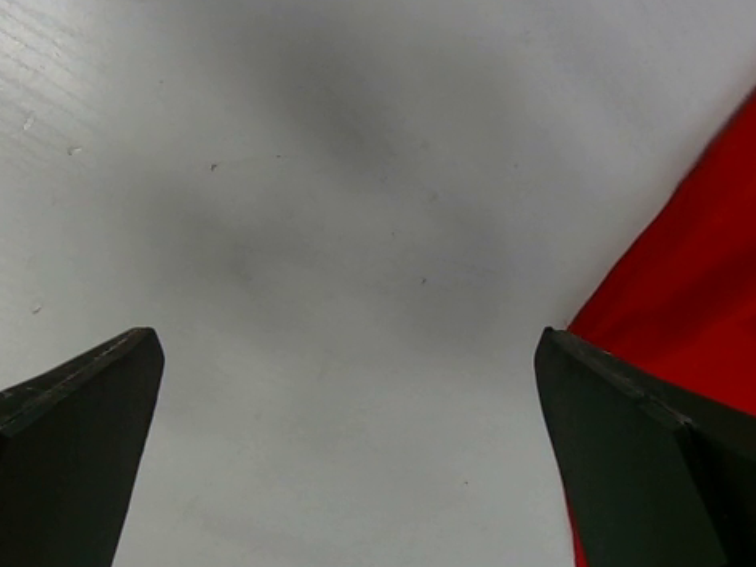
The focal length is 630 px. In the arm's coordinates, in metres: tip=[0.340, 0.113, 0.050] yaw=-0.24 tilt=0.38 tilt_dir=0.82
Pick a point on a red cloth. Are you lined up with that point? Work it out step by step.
Red cloth: pixel (731, 301)
Spot straight below the gripper: (316, 249)
Gap right in the picture ~ 0.121 m
Gap up in the picture ~ -0.017 m
Picture right, in the arm's axes = (cos(yaw), sin(yaw)) = (cos(-0.24), sin(-0.24)) = (0.971, -0.238)
Picture up, in the arm's axes = (-sin(yaw), cos(yaw)) = (0.238, 0.971)
Move = gap right * picture right + gap up * picture up = 0.121 * (0.971, -0.238) + (-0.017) * (0.238, 0.971) = (0.113, -0.045) m
New position = tip + move = (0.340, 0.113) + (0.113, -0.045) = (0.453, 0.068) m
Distance to move = sqrt(0.113**2 + (-0.045)**2) = 0.122 m
Lined up (within 0.02 m)? 0.122 >= 0.02, so no
